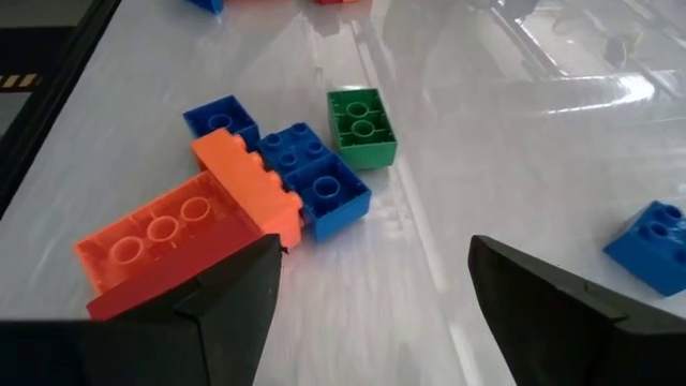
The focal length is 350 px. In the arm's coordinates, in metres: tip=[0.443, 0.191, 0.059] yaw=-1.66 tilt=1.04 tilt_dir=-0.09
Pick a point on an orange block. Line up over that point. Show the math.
Orange block: at (183, 232)
Spot straight below the gripper: (368, 314)
Gap right in the picture ≈ -0.082 m
Gap up in the picture ≈ 0.029 m
Picture right, in the arm's axes = (cos(yaw), sin(yaw)) = (cos(-1.66), sin(-1.66)) = (-0.089, -0.996)
Picture up, in the arm's axes = (-sin(yaw), cos(yaw)) = (0.996, -0.089)
Move = gap right × picture right + gap up × picture up = -0.082 × (-0.089, -0.996) + 0.029 × (0.996, -0.089) = (0.036, 0.079) m
New position = tip + move = (0.443, 0.191) + (0.036, 0.079) = (0.479, 0.270) m
Distance to move = √(0.036² + 0.079²) = 0.087 m
Lined up before the move (within 0.02 m)? 0.087 ≥ 0.02, so no
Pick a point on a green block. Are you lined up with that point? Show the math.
Green block: at (362, 127)
Spot straight below the gripper: (368, 314)
Gap right in the picture ≈ 0.000 m
Gap up in the picture ≈ 0.099 m
Picture right, in the arm's axes = (cos(yaw), sin(yaw)) = (cos(-1.66), sin(-1.66)) = (-0.089, -0.996)
Picture up, in the arm's axes = (-sin(yaw), cos(yaw)) = (0.996, -0.089)
Move = gap right × picture right + gap up × picture up = 0.000 × (-0.089, -0.996) + 0.099 × (0.996, -0.089) = (0.099, -0.009) m
New position = tip + move = (0.443, 0.191) + (0.099, -0.009) = (0.542, 0.182) m
Distance to move = √(0.099² + (-0.009)²) = 0.099 m
Lined up (within 0.02 m)? 0.099 ≥ 0.02, so no
